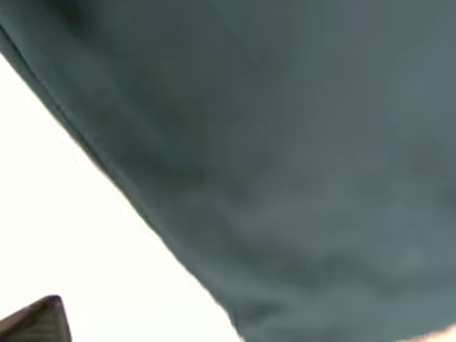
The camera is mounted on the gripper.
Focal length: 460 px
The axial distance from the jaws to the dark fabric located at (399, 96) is 9 cm.
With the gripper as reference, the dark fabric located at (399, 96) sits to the right.
